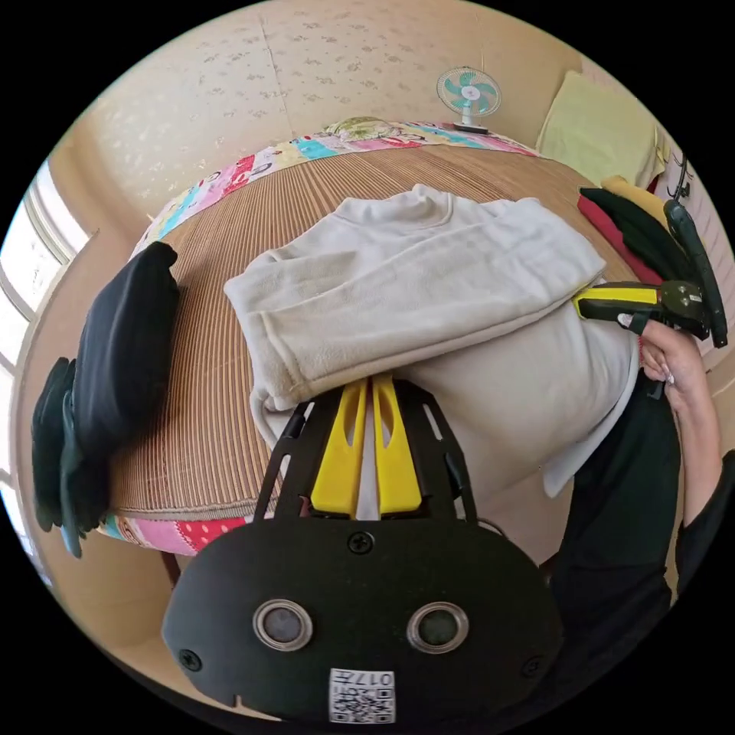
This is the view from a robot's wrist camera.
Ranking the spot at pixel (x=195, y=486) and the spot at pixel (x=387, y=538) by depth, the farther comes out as the spot at pixel (x=195, y=486).
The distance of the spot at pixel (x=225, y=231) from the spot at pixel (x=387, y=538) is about 67.4 centimeters.
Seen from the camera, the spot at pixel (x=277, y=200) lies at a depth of 43.9 centimeters.
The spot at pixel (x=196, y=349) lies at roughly 26.5 centimeters from the camera.
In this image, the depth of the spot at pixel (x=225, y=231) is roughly 41.3 centimeters.
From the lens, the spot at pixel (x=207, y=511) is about 17.5 centimeters away.
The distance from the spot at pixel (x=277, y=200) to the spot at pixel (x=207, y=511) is 68.4 centimeters.
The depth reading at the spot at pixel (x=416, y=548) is 4.4 centimeters.
